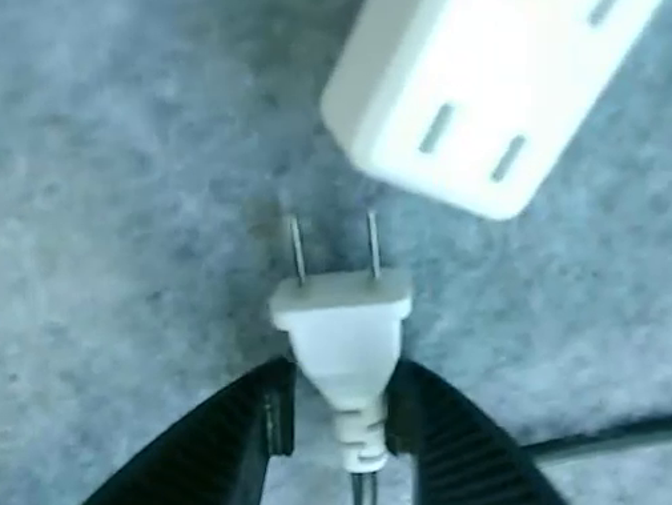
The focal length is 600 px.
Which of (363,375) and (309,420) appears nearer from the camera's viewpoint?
(363,375)

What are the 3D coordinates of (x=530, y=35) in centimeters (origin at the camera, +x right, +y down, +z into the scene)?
(2.6, -2.9, 8.0)

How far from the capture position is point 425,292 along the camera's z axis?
109mm

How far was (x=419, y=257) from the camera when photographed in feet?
0.35

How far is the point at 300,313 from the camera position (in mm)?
105

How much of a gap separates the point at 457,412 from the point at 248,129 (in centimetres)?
5.8

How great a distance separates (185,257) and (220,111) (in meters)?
0.03

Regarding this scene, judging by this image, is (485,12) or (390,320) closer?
(485,12)

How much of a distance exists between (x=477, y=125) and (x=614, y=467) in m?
0.09

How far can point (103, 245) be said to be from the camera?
107 mm

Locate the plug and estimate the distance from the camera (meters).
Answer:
[341,316], 0.104 meters

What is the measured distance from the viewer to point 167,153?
0.10 metres

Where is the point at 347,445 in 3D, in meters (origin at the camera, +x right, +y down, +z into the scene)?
(0.002, 0.038, 0.118)

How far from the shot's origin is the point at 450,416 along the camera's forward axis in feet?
0.33

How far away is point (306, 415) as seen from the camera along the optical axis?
128 millimetres

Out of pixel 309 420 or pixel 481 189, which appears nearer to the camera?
pixel 481 189

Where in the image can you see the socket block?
(503, 55)

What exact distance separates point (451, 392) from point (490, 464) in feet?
0.06

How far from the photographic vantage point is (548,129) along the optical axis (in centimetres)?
8.7
